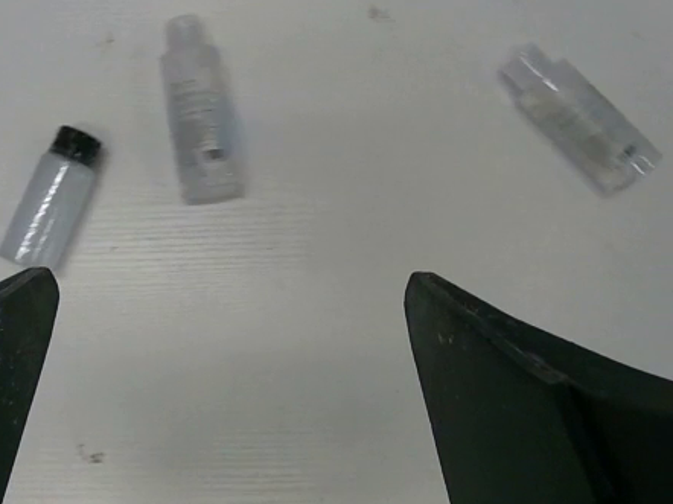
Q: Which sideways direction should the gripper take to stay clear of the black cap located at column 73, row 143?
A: right
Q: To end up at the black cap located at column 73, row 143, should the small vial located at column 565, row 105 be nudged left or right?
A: left
